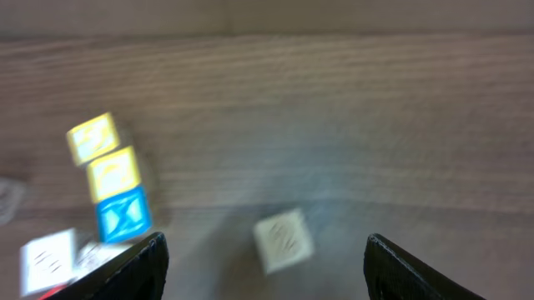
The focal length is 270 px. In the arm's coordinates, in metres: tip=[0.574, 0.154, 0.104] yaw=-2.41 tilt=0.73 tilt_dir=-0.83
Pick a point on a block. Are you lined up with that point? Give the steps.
Block: pixel (282, 237)
Where the gripper would land if lowered straight down: (266, 242)
Offset right in the picture ≈ 0.010 m
Offset up in the picture ≈ 0.003 m
Picture right, in the arm's axes = (cos(yaw), sin(yaw)) = (cos(-2.41), sin(-2.41)) = (-0.744, -0.668)
Picture up, in the arm's axes = (-sin(yaw), cos(yaw)) = (0.668, -0.744)
Move = offset right · picture right + offset up · picture up = 0.010 · (-0.744, -0.668) + 0.003 · (0.668, -0.744) = (-0.005, -0.009) m
New position = tip + move = (0.574, 0.154) + (-0.005, -0.009) = (0.569, 0.145) m
Distance to move = √((-0.005)² + (-0.009)²) = 0.010 m
Lined up (within 0.02 m)? 0.010 < 0.02, so yes
